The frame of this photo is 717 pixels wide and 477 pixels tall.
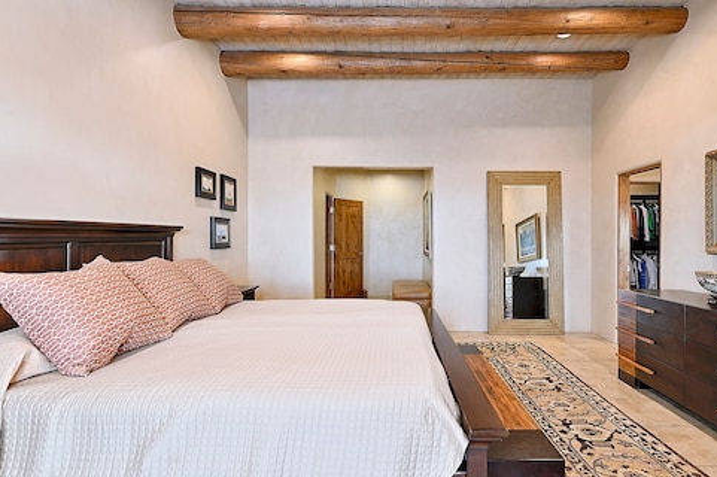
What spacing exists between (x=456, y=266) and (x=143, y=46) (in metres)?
3.65

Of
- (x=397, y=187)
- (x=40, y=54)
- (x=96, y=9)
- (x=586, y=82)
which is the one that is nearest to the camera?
(x=40, y=54)

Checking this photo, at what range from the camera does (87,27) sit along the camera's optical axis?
242cm

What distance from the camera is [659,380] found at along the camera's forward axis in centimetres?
258

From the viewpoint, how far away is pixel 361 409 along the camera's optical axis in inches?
47.8

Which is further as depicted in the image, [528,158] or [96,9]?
[528,158]

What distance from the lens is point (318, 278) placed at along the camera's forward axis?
5660 mm

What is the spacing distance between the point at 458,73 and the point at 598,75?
1670mm

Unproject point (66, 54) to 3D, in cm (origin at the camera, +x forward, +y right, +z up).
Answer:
(226, -149, 95)

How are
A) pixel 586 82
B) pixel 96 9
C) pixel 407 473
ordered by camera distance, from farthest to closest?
pixel 586 82 → pixel 96 9 → pixel 407 473

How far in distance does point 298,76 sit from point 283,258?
6.77 feet

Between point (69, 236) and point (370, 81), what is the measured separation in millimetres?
3594

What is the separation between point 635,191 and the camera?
14.7ft

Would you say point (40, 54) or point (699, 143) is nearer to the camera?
point (40, 54)

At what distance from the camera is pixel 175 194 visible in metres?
3.32

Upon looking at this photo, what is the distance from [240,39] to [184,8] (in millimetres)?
542

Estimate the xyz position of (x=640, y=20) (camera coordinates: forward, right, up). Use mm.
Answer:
(3186, 2337, 1801)

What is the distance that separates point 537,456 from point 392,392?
1.73ft

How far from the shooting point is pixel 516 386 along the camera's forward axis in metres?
2.96

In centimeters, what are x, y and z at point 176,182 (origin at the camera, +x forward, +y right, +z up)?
(334, -141, 44)

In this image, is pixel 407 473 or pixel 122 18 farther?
pixel 122 18

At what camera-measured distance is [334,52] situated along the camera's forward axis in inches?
171

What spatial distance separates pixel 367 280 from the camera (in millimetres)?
7606
